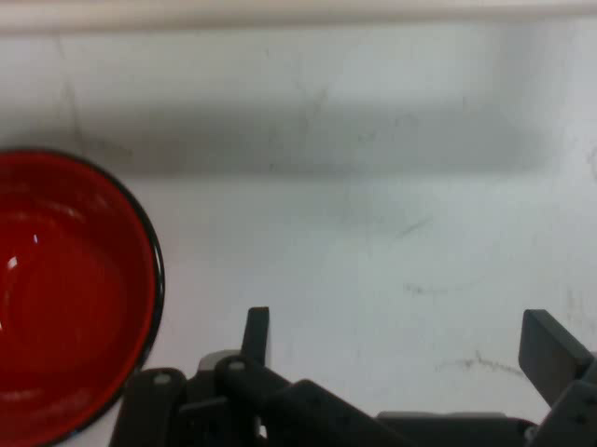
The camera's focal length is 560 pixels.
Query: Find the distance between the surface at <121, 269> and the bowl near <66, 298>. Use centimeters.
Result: Close to 3.5 cm.
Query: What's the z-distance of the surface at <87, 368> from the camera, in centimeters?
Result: Roughly 30.0 cm.
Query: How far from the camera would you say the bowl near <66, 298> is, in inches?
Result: About 12.2 in from the camera.
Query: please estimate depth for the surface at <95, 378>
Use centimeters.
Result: Somewhere near 29.5 cm.
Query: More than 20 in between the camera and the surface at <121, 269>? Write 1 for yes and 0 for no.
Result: 0
